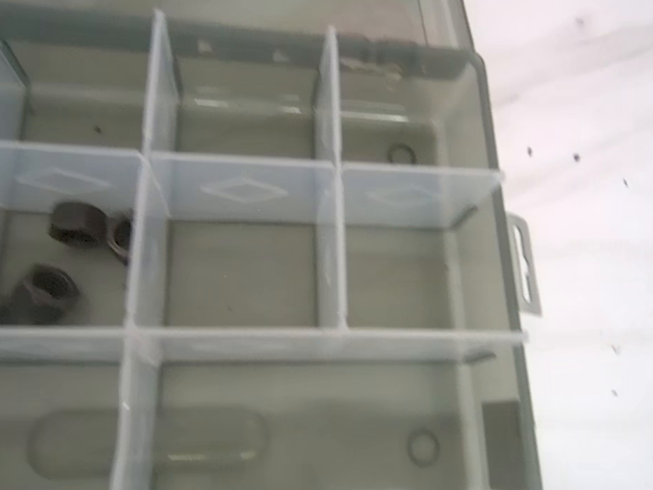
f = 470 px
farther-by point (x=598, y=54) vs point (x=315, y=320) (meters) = 0.093
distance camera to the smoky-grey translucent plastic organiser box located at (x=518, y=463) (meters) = 0.180
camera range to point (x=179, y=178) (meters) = 0.193
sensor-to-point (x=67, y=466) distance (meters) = 0.186
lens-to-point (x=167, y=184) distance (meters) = 0.197
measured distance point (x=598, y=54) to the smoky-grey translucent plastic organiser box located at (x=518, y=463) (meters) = 0.257
